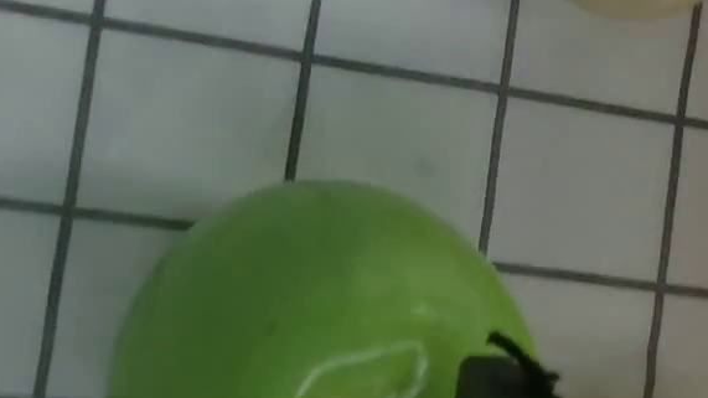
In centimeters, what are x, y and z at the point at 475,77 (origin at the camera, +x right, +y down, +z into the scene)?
(2.8, -2.8, 26.4)

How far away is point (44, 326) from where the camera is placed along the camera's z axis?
22.8 centimetres

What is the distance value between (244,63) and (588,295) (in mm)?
100

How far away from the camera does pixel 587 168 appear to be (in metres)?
0.28

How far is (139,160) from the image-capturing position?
23.5 cm

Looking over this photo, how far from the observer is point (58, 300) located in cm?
22.9

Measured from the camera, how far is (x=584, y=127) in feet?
0.90

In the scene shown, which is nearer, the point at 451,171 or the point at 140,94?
the point at 140,94

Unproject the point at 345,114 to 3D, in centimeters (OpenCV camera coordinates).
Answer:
(-0.2, -1.9, 25.2)

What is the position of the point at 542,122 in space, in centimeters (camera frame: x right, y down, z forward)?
(4.4, -1.8, 27.1)

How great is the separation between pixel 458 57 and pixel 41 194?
100 mm

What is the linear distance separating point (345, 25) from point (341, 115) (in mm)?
20

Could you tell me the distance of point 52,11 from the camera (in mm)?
227

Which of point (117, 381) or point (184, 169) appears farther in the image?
point (184, 169)

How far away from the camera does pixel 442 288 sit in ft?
0.62

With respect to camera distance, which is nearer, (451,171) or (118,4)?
(118,4)

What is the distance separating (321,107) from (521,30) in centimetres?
5.3

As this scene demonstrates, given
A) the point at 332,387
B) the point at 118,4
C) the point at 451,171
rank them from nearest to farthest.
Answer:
the point at 332,387
the point at 118,4
the point at 451,171

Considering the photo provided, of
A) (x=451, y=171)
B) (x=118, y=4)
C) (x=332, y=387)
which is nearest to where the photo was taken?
(x=332, y=387)

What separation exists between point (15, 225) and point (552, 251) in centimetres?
12.5

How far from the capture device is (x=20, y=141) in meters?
0.23

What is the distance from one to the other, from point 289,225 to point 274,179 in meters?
0.06

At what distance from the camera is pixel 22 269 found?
226 mm
